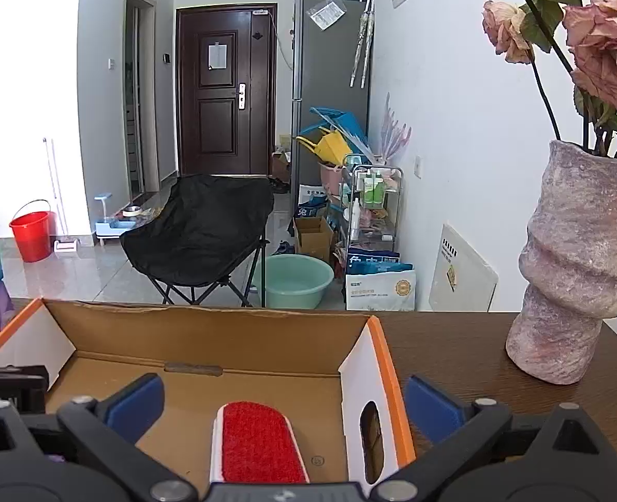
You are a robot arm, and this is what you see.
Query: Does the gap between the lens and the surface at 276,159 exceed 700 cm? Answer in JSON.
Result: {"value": false}
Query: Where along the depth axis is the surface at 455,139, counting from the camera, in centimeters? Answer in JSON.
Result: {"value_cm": 125.3}
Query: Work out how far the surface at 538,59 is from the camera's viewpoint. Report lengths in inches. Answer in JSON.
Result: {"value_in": 28.1}
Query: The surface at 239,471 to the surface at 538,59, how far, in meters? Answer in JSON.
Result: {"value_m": 0.983}
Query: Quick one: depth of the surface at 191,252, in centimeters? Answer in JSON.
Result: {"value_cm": 145.0}
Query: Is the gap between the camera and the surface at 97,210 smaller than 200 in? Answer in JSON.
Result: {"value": true}
